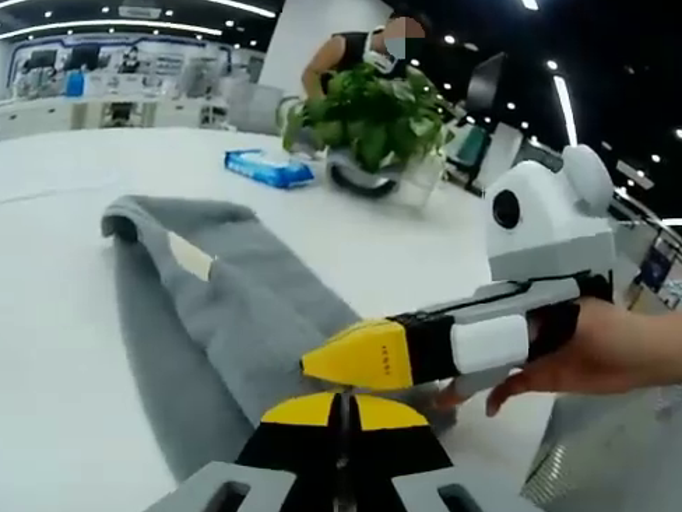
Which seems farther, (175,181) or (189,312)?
(175,181)

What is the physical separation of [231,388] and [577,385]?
21.1 centimetres

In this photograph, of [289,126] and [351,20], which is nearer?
[289,126]

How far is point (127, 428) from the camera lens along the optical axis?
10.8cm

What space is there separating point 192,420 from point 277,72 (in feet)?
12.982

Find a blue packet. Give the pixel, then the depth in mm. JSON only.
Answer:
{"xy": [271, 165], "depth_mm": 523}

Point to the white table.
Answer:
[7, 309]

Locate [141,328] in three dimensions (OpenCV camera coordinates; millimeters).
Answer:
(-136, 47, 165)

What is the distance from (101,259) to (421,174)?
625 mm

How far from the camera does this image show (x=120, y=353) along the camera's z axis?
0.147 metres

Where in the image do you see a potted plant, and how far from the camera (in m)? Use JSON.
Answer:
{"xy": [368, 121], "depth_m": 0.538}

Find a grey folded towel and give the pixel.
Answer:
[215,297]

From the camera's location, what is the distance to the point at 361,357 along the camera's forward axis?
0.116 m

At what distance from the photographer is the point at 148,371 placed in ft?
0.473

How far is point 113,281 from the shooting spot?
19.7 cm

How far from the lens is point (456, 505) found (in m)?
0.047

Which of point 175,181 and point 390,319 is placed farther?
point 175,181

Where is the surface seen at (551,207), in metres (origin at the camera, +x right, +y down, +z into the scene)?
(0.109, -0.027, 0.125)

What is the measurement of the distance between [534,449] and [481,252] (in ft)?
1.524

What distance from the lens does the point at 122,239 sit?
0.738 ft

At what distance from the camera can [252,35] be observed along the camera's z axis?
13.879ft
